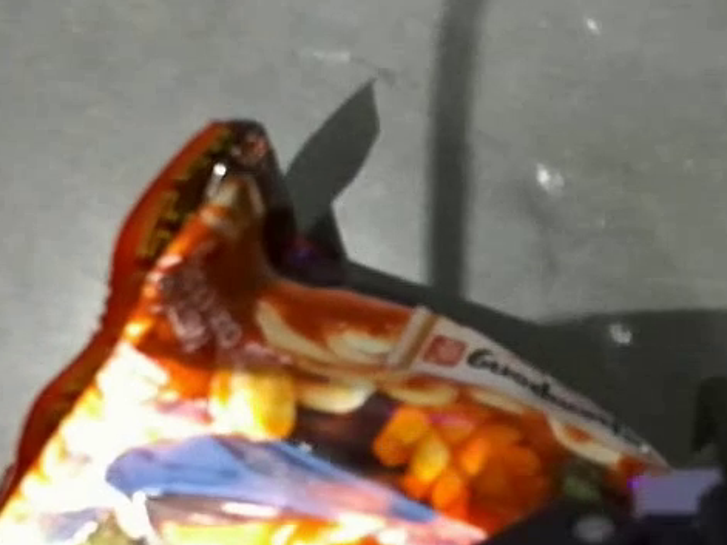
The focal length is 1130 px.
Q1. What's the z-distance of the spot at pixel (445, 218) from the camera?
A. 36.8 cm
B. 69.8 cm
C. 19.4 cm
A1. C

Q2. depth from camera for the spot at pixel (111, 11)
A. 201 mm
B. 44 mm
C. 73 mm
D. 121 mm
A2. A

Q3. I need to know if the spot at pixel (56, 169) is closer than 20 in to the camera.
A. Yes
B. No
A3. A

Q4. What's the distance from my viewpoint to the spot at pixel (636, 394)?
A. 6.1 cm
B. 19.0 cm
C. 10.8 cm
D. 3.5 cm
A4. B

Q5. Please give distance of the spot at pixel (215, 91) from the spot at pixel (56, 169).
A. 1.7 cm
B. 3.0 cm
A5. B

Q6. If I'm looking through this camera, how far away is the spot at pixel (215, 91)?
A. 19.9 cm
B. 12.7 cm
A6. A

